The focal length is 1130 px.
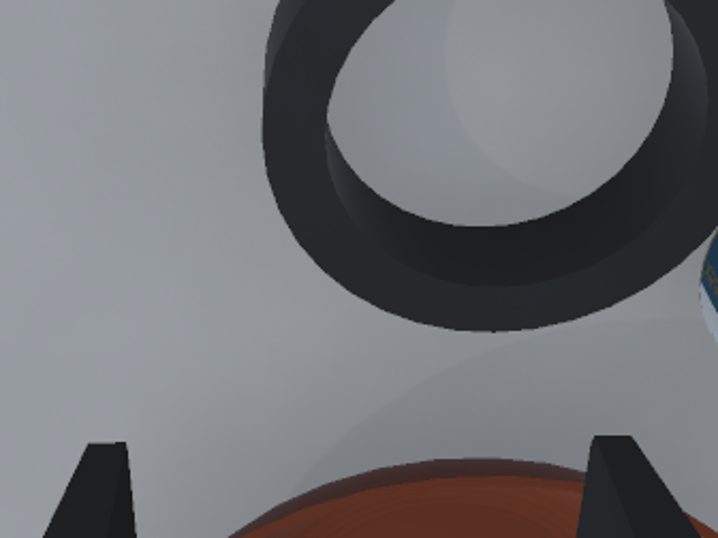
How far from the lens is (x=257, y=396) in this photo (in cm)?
29.5

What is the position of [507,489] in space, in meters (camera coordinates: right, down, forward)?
(0.040, 0.060, 0.313)

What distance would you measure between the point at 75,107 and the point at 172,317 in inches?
2.38

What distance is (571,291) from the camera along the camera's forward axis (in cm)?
25.0

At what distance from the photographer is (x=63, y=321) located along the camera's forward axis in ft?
0.910

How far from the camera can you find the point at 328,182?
23.0 centimetres

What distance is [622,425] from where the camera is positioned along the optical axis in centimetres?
30.8

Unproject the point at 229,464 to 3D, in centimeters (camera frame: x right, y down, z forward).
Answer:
(-3.5, 5.3, 30.8)

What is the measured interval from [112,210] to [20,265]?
0.092ft

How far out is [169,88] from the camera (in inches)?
9.54

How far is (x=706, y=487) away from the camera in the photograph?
1.060ft

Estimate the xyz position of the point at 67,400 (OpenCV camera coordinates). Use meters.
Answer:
(-0.076, 0.034, 0.292)

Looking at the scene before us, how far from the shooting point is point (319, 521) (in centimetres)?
31.5

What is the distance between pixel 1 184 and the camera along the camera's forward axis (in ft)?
0.833
